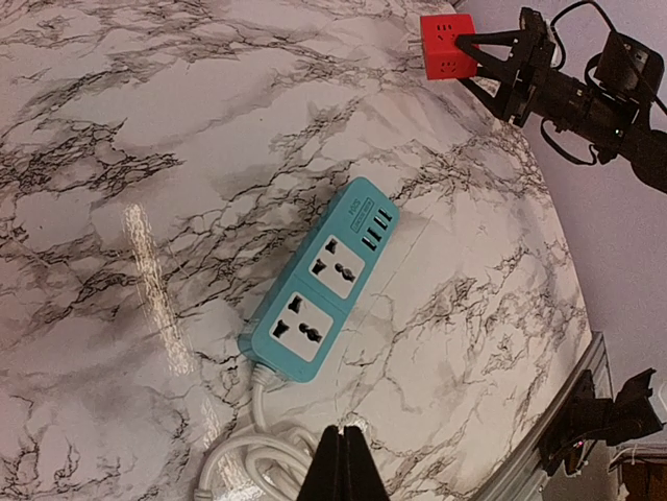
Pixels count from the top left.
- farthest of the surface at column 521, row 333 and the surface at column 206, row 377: the surface at column 521, row 333
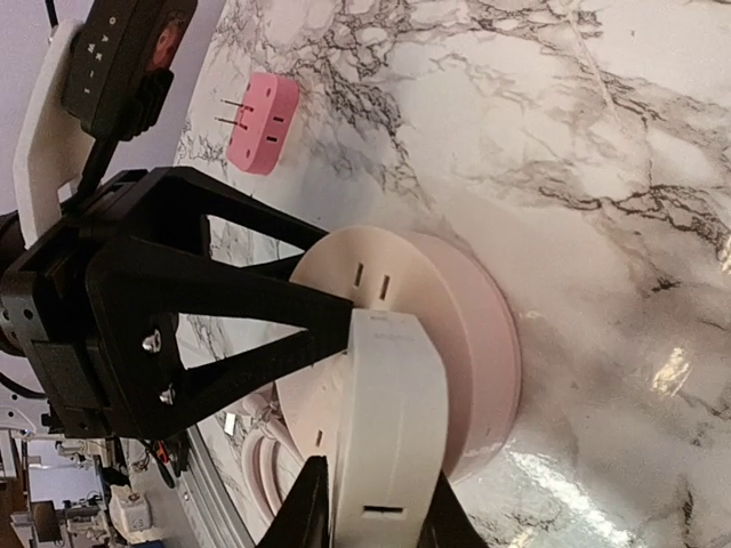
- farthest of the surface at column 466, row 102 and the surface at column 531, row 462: the surface at column 466, row 102
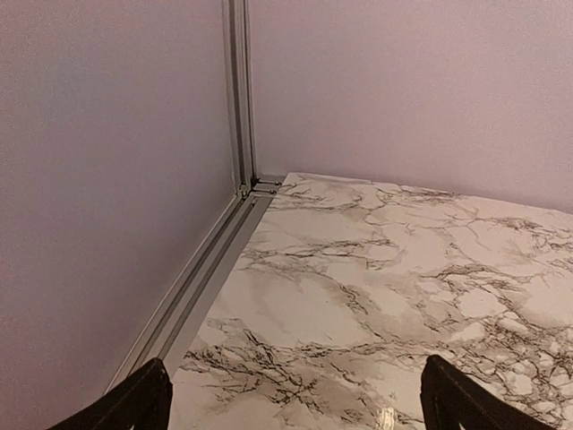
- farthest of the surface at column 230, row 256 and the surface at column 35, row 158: the surface at column 230, row 256
